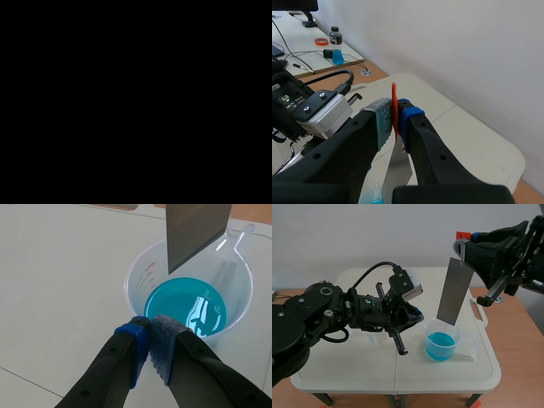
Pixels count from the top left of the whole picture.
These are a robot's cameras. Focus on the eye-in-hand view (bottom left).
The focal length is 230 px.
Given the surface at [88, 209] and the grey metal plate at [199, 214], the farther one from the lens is the surface at [88, 209].
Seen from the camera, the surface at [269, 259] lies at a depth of twenty-seven centimetres.
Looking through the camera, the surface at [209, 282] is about twenty-three centimetres away.
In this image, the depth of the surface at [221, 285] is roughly twenty-two centimetres.
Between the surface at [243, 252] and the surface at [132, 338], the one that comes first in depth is the surface at [132, 338].
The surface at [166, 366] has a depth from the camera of eleven centimetres.
